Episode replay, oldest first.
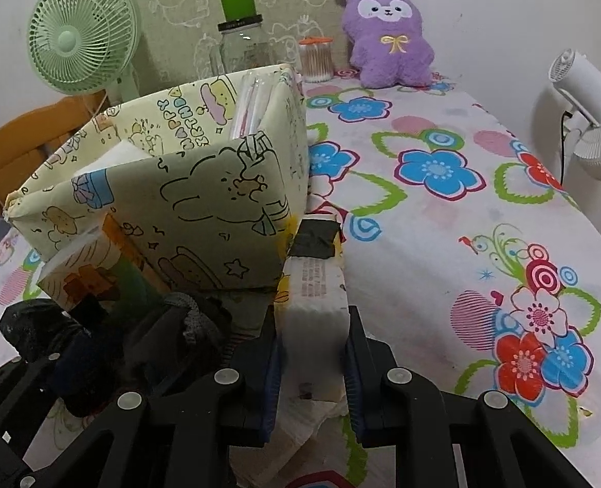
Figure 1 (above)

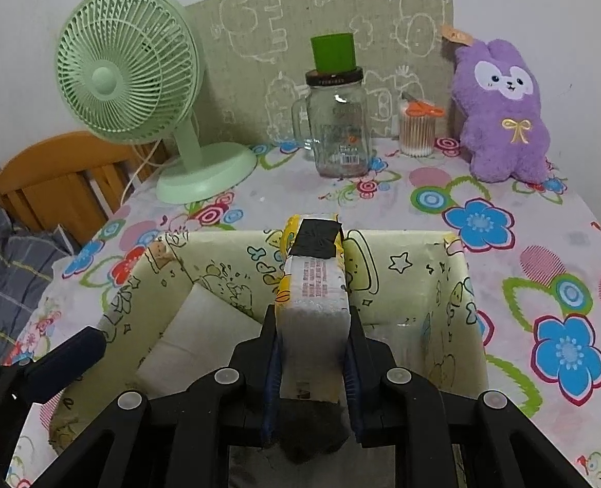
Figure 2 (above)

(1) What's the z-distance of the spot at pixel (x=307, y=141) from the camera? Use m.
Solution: 0.532
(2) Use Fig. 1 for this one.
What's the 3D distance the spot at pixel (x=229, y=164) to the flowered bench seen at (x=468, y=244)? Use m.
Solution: 0.159
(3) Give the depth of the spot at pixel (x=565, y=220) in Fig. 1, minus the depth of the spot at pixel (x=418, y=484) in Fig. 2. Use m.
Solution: 0.145
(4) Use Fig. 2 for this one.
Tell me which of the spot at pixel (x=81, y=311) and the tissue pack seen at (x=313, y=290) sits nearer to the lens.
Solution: tissue pack seen at (x=313, y=290)
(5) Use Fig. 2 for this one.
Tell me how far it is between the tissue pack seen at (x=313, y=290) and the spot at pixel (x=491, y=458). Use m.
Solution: 0.071
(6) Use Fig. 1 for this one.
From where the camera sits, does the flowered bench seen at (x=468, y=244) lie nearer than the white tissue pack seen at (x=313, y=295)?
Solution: no
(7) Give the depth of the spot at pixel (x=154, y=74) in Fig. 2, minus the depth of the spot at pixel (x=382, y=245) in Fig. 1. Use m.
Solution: 0.084
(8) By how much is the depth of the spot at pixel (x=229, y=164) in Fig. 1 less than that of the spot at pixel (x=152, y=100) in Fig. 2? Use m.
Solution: 0.181
